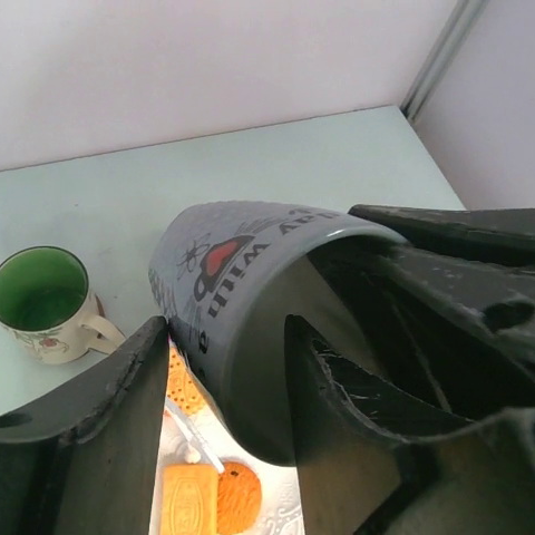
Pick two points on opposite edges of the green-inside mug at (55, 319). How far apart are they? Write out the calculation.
Real size ≈ 13.6 cm
Opposite edges: (18, 253), (76, 357)
Size in the image = √((76 - 18)² + (357 - 253)²) = 119 px
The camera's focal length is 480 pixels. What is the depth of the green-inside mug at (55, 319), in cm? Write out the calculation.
Distance from the camera = focal length · real size / size in the image = 480 · 13.6 / 119 = 54.9 cm
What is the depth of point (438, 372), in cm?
11.3
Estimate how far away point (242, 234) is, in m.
0.127
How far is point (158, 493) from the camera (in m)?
0.304
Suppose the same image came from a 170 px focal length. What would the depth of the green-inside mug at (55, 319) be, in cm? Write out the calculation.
Distance from the camera = focal length · real size / size in the image = 170 · 13.6 / 119 = 19.4 cm
